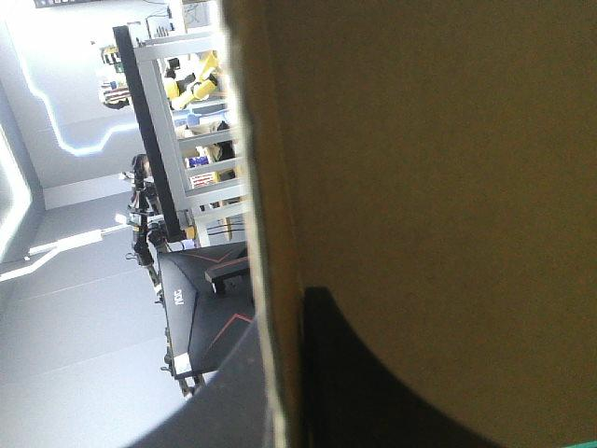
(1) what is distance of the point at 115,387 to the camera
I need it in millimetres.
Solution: 2753
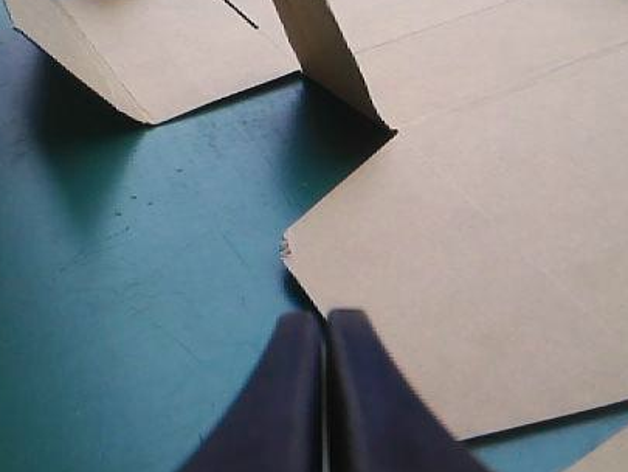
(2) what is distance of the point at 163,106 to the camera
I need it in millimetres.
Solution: 459
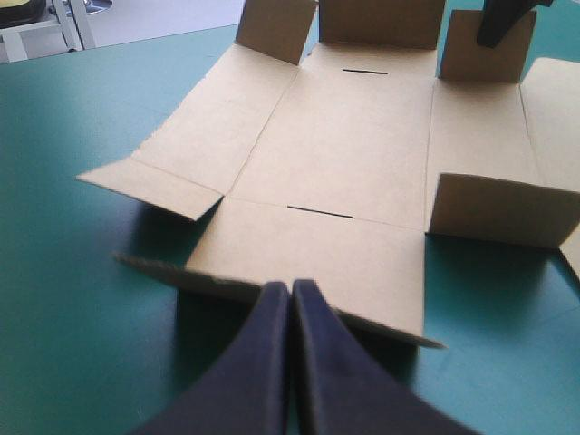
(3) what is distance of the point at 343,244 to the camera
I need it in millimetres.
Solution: 369
